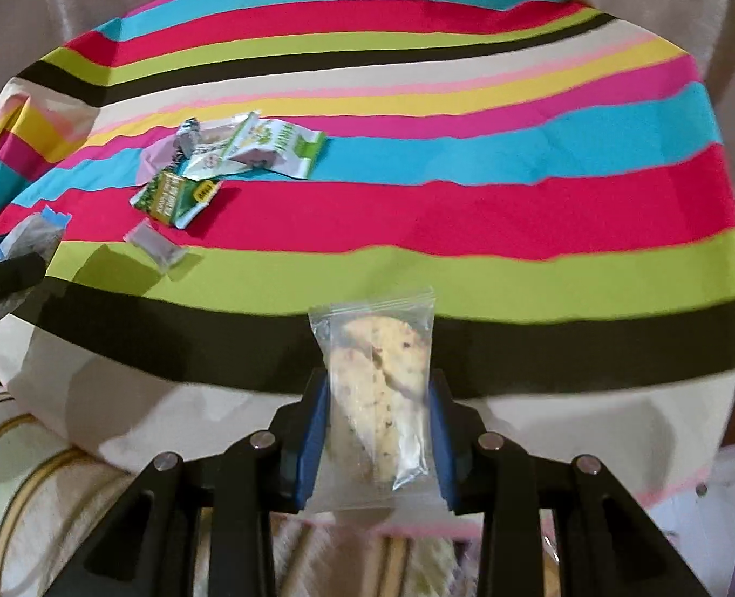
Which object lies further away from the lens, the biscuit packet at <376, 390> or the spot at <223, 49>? spot at <223, 49>
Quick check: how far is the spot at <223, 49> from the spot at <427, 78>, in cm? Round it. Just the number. 32
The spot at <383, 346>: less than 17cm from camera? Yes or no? Yes.
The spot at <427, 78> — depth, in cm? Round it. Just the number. 31
